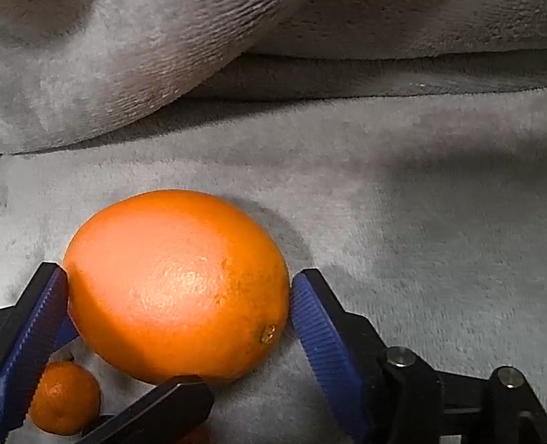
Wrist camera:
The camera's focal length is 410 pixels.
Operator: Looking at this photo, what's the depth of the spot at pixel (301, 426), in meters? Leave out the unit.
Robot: 0.135
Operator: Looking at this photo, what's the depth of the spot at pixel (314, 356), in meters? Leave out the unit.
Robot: 0.107
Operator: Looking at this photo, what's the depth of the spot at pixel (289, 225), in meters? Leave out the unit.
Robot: 0.150
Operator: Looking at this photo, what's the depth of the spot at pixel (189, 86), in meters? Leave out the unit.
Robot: 0.129
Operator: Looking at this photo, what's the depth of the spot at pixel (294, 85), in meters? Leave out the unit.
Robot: 0.156
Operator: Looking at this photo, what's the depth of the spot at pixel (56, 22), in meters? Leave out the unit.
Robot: 0.118
